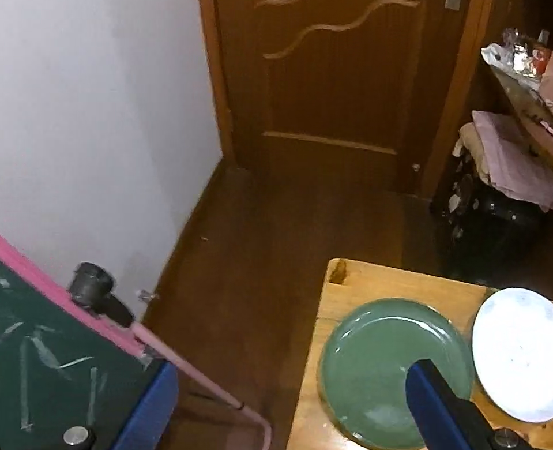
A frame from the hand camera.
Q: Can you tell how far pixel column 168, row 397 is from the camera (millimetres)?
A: 96 millimeters
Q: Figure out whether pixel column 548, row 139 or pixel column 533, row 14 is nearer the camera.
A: pixel column 548, row 139
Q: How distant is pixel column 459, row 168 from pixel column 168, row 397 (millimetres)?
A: 1297 millimeters
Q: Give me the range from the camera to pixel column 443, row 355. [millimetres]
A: 347 millimeters
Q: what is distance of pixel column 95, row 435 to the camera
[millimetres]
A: 65 millimeters
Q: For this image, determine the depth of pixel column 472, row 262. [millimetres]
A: 1041 millimeters
